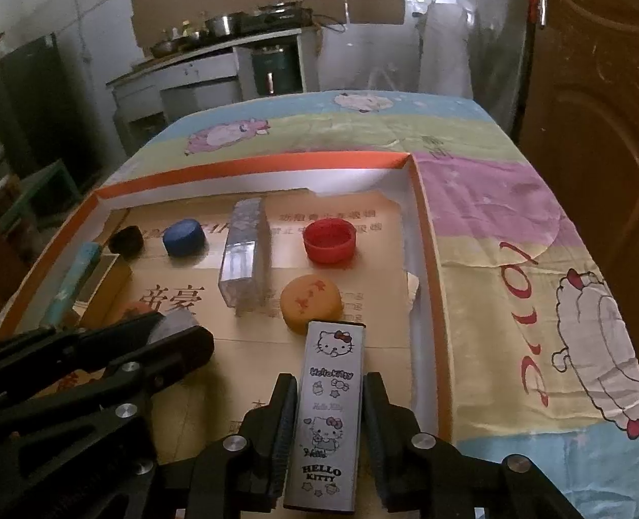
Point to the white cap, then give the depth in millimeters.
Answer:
(177, 319), 144 millimeters

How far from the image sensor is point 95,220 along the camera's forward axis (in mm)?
257

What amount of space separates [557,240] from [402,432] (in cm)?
20.0

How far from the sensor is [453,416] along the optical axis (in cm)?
8.6

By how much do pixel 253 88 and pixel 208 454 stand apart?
1.770 meters

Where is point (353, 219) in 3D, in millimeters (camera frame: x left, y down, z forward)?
(-22, -27, 206)

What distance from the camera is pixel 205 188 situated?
0.819ft

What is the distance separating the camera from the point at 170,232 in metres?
0.204

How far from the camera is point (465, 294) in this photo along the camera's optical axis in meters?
0.160

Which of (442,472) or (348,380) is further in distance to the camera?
(348,380)

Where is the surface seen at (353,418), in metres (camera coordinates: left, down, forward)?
(-0.012, 0.057, 0.103)

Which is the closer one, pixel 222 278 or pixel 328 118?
pixel 222 278

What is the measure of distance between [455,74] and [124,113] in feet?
6.006

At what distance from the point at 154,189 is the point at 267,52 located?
4.956ft

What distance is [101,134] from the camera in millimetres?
2067

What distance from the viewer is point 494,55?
3.501 feet

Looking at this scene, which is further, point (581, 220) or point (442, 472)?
point (581, 220)

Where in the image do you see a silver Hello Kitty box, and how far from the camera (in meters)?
[332,400], 0.109 meters

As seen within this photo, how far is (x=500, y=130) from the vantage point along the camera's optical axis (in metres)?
0.340
